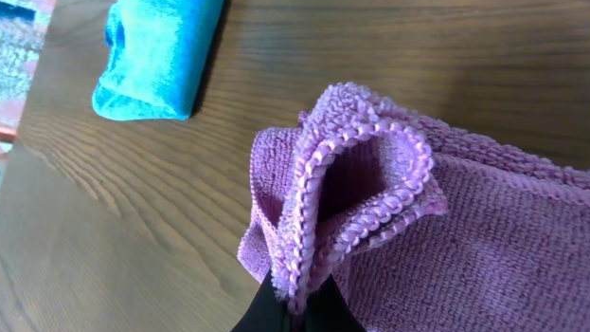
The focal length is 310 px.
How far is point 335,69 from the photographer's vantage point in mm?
185

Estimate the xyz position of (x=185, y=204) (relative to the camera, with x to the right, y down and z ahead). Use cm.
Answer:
(-8.7, 3.0, 24.4)

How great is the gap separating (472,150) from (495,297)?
0.057 meters

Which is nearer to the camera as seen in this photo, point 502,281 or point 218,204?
point 502,281

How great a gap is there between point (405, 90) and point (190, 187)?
17.3 cm

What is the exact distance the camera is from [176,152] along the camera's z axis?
0.264 metres

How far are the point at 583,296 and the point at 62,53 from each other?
26.71 inches

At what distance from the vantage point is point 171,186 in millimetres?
258

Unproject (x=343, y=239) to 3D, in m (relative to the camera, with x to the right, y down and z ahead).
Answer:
(0.012, 0.018, 0.077)

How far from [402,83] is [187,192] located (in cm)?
17.7

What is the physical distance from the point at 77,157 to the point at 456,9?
43.7 cm

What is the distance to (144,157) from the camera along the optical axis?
0.293m

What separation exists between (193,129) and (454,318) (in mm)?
219

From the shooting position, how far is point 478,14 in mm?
144

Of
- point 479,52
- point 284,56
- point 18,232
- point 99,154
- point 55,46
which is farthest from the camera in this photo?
point 55,46

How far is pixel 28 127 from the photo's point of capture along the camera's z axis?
1.795 feet

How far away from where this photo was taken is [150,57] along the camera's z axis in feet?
0.898

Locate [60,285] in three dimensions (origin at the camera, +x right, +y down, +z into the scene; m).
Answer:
(-0.271, 0.138, 0.350)

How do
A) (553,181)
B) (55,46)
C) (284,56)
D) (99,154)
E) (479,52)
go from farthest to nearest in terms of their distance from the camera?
(55,46) → (99,154) → (284,56) → (479,52) → (553,181)

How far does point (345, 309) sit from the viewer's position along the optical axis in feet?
0.201

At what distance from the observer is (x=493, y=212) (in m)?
0.117

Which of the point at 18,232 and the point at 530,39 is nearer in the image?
the point at 530,39

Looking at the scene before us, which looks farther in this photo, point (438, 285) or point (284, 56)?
point (284, 56)
